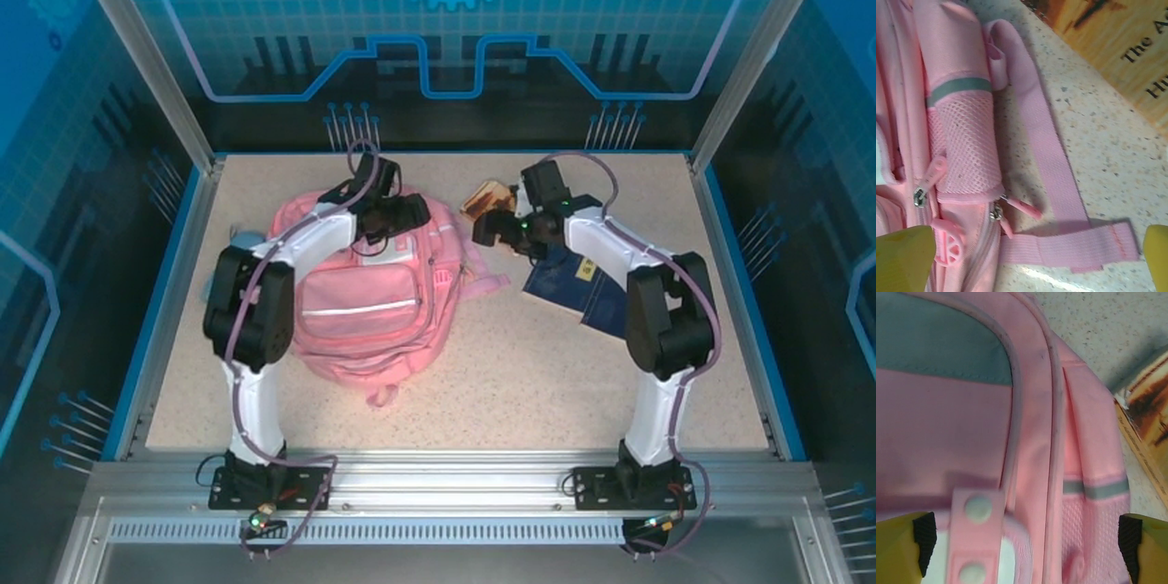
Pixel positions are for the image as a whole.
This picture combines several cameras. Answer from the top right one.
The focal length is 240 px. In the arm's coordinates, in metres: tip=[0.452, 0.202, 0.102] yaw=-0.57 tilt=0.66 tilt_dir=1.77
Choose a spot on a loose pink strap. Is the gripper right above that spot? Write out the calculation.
Loose pink strap: at (1049, 164)
Where the gripper would land: (1096, 196)
Error right in the picture: about -0.035 m
Error up in the picture: about 0.023 m
Picture right, in the arm's axes = (cos(yaw), sin(yaw)) = (cos(-0.57), sin(-0.57)) = (0.842, -0.540)
Picture up, in the arm's axes = (-sin(yaw), cos(yaw)) = (0.540, 0.842)
Move = error right * picture right + error up * picture up = -0.035 * (0.842, -0.540) + 0.023 * (0.540, 0.842) = (-0.017, 0.038) m
New position = tip + move = (0.452, 0.202) + (-0.017, 0.038) = (0.435, 0.240) m
Distance to move = sqrt((-0.017)^2 + 0.038^2) = 0.042 m
Lined up (within 0.02 m)? 0.042 >= 0.02, so no
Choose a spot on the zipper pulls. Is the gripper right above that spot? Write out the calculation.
Zipper pulls: at (1022, 208)
Where the gripper would land: (1096, 196)
Error right in the picture: about -0.053 m
Error up in the picture: about -0.012 m
Picture right, in the arm's axes = (cos(yaw), sin(yaw)) = (cos(-0.57), sin(-0.57)) = (0.842, -0.540)
Picture up, in the arm's axes = (-sin(yaw), cos(yaw)) = (0.540, 0.842)
Move = error right * picture right + error up * picture up = -0.053 * (0.842, -0.540) + (-0.012) * (0.540, 0.842) = (-0.051, 0.019) m
New position = tip + move = (0.452, 0.202) + (-0.051, 0.019) = (0.401, 0.221) m
Distance to move = sqrt((-0.051)^2 + 0.019^2) = 0.054 m
Lined up (within 0.02 m)? 0.054 >= 0.02, so no
